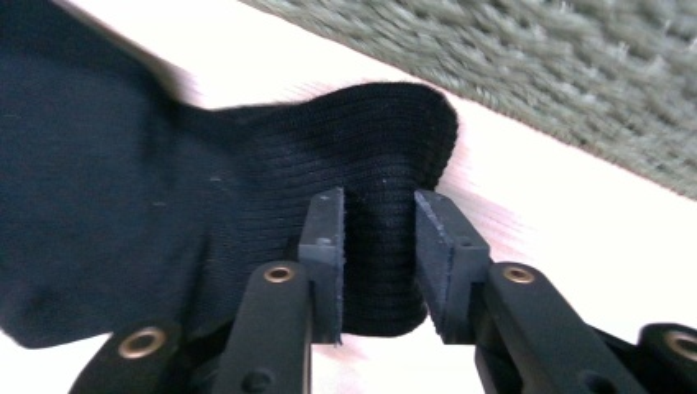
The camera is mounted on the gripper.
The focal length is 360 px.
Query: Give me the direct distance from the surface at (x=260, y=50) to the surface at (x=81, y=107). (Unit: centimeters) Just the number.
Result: 6.6
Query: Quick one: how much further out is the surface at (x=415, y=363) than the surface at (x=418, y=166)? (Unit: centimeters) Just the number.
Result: 2.9
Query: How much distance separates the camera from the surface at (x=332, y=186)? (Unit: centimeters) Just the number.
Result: 11.4
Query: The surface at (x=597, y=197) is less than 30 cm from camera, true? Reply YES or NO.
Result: YES
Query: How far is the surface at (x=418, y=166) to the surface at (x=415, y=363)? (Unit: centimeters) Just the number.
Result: 7.7
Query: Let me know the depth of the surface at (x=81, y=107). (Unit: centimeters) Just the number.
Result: 12.2
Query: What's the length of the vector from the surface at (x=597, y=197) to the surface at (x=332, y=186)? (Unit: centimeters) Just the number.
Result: 10.9
